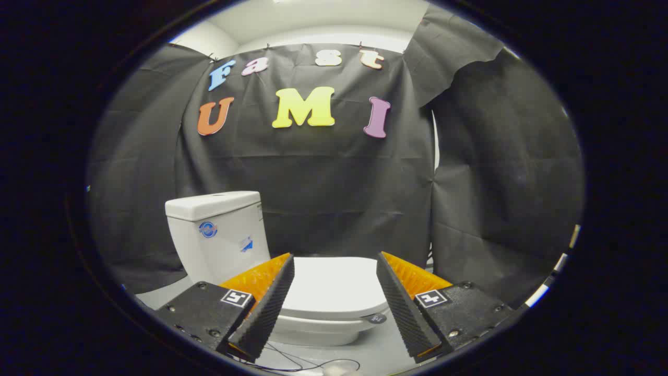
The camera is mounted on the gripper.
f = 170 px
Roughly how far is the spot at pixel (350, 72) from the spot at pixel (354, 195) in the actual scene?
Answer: Close to 1029 mm.
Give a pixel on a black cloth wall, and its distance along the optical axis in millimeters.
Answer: (338, 182), 1067 mm
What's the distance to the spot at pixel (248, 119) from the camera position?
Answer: Estimated at 963 mm.
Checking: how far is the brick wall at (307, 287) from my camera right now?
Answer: I don't see the brick wall anywhere in the frame.
